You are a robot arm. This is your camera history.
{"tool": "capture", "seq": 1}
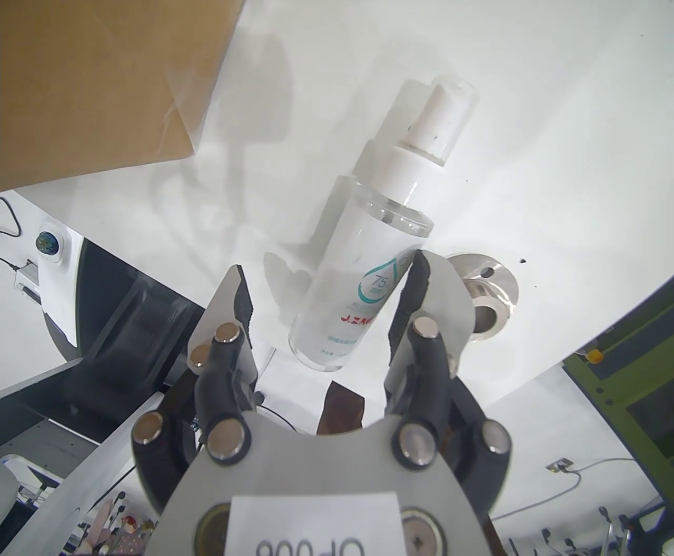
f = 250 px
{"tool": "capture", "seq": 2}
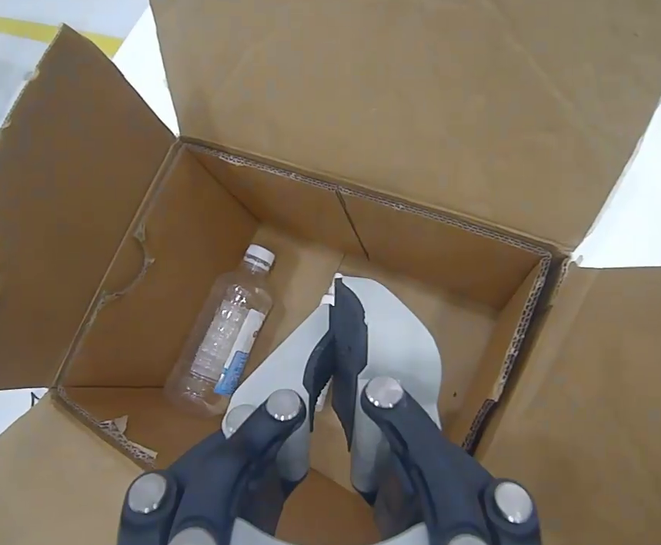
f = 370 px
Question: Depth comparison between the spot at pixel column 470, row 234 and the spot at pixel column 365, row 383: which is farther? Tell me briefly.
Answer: That would be the spot at pixel column 470, row 234.

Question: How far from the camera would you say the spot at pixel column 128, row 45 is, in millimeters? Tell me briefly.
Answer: 637 millimetres.

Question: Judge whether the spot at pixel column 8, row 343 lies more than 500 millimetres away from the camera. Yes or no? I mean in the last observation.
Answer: no

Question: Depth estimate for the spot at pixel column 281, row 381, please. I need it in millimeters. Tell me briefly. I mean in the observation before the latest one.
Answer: Approximately 1118 millimetres.

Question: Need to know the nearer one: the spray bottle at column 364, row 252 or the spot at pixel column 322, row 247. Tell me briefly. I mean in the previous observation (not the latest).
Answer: The spray bottle at column 364, row 252 is in front.

